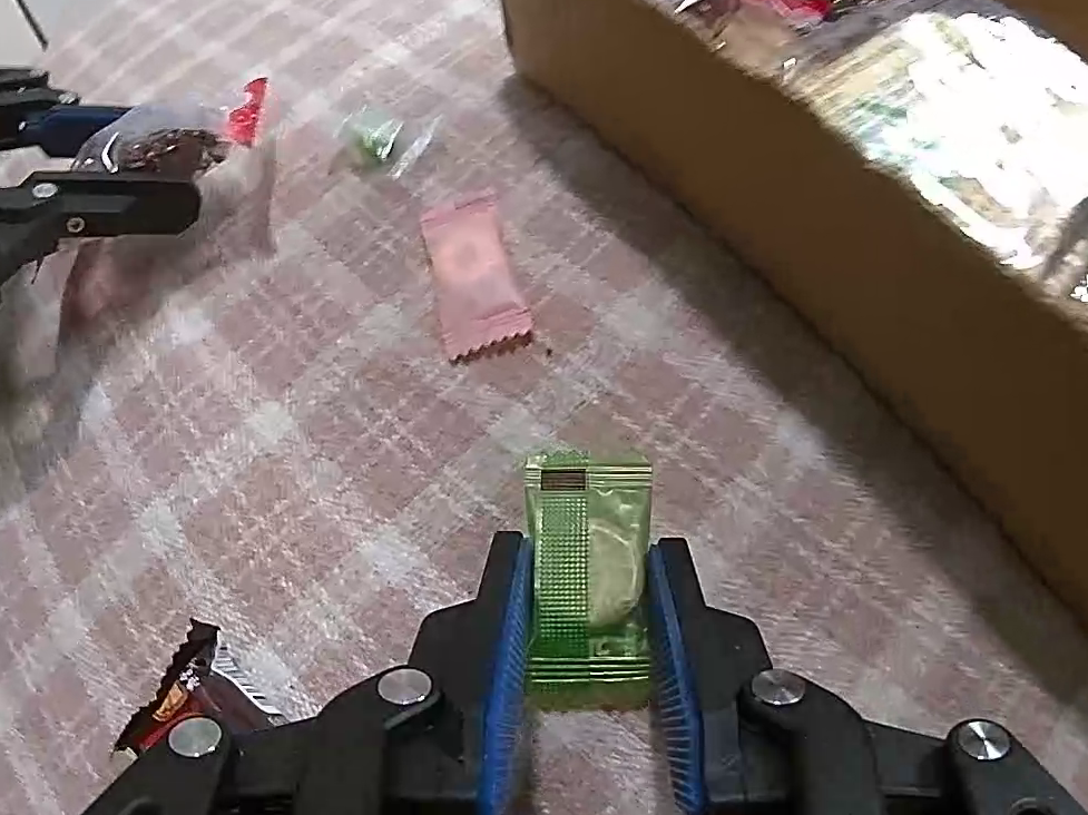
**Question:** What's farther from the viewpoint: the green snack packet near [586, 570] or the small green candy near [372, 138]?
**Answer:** The small green candy

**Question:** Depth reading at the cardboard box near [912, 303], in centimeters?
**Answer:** 11.6 cm

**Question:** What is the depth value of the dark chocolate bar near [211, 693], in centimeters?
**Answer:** 10.6 cm

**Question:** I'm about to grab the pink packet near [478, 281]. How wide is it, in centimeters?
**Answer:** 2.1 cm

